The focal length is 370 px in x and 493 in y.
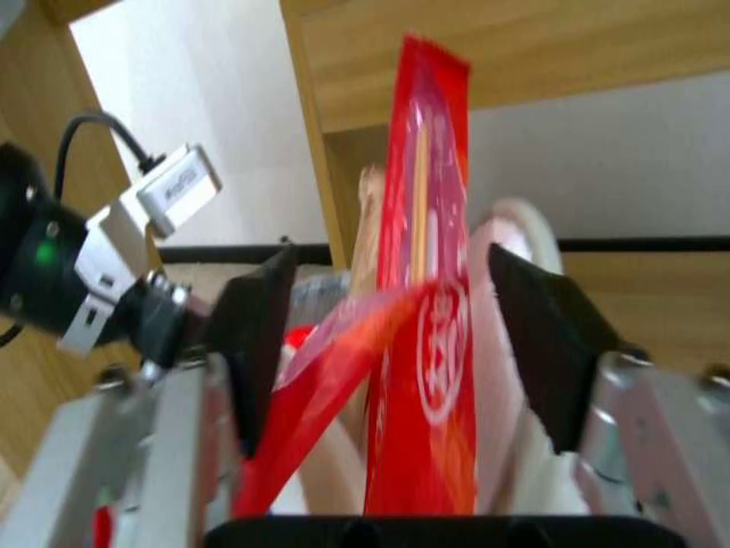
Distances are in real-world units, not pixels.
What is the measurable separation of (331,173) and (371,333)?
0.219 m

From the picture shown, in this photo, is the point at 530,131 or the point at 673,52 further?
the point at 530,131

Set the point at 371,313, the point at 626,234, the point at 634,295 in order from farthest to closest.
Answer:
the point at 626,234 → the point at 634,295 → the point at 371,313

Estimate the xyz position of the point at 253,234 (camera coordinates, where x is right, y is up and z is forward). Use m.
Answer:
(-0.321, 0.083, 1.065)

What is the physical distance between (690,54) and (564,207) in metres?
0.564

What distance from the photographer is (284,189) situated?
968mm

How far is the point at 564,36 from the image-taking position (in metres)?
0.244

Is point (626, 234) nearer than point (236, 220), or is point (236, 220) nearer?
point (626, 234)

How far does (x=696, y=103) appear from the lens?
24.52 inches

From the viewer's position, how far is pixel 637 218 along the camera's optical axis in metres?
0.705

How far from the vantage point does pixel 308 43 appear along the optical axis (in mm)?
302

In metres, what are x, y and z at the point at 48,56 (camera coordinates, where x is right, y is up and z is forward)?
(-0.545, 0.278, 0.636)

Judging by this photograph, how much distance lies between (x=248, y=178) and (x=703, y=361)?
94.7 cm

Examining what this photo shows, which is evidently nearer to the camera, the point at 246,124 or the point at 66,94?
the point at 66,94

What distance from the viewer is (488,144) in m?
0.761

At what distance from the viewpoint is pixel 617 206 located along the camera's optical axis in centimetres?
71.2

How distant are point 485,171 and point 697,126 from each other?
353 millimetres

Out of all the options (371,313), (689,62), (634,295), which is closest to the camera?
(371,313)

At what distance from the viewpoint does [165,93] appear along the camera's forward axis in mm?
976

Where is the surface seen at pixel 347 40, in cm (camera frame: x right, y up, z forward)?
(-1.4, 13.8, 29.3)

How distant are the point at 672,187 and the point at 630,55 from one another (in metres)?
0.583

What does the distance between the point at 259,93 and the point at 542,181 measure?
65.4 cm

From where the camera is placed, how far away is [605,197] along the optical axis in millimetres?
714
